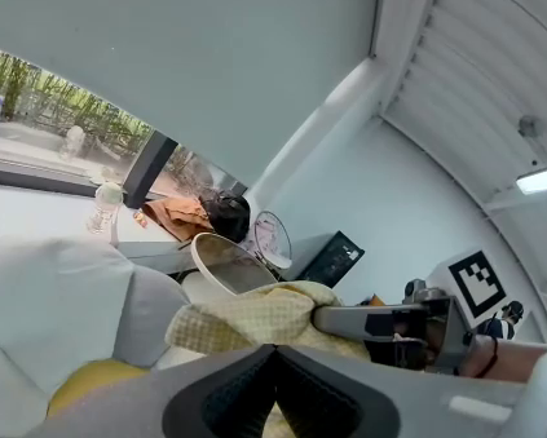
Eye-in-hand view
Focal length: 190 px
Depth to the spot at <322, 260>, please. (Unit: m) Return JSON. Answer: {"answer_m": 2.1}
Which of these is closer to the viewer: the spot at <101, 283> or the spot at <195, 225>? Return JSON. Answer: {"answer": "spot at <101, 283>"}
Looking at this photo, what's the depth of the spot at <265, 190> in m? Return JSON. Answer: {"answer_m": 1.7}
